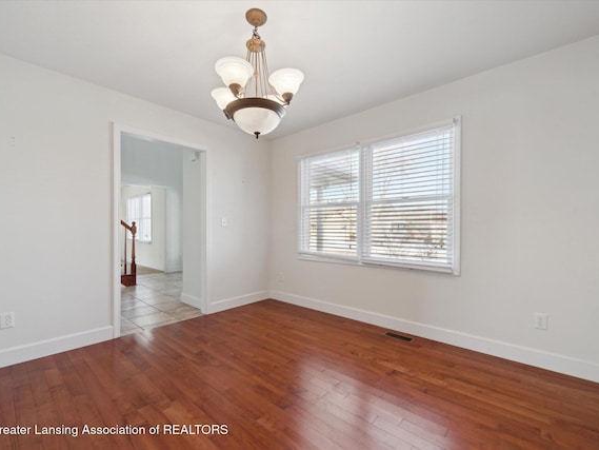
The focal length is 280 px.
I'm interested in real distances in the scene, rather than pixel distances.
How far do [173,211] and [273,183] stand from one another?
4.05m

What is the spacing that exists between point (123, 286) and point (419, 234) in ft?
17.9

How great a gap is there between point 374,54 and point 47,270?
3512 mm

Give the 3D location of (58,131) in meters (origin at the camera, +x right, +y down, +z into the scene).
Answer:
(-2.29, -0.89, 2.56)

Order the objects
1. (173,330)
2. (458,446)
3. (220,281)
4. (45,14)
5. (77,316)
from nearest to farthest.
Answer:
(458,446) < (45,14) < (77,316) < (173,330) < (220,281)

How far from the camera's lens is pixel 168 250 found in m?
7.23

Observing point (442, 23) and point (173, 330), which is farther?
point (173, 330)

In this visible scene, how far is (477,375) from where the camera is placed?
7.35 feet

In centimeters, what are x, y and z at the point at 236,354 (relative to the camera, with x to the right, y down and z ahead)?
(-59, 121, 256)

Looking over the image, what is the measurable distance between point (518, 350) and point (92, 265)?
4.12 m

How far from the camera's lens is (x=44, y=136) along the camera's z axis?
2.48 m

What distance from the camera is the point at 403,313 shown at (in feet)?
10.3

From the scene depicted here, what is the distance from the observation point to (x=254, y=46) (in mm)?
1945

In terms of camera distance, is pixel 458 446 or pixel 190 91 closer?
pixel 458 446

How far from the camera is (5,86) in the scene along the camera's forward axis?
7.55 feet

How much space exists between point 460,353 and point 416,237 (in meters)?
1.17

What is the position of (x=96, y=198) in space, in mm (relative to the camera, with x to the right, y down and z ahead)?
(-2106, -273, 2797)

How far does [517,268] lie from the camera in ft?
8.19

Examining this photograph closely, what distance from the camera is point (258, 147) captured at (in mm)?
4487

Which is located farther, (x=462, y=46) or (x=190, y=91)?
(x=190, y=91)

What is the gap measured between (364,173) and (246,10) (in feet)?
7.11

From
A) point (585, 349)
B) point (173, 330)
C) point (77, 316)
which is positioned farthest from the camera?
point (173, 330)

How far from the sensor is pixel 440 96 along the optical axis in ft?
9.54
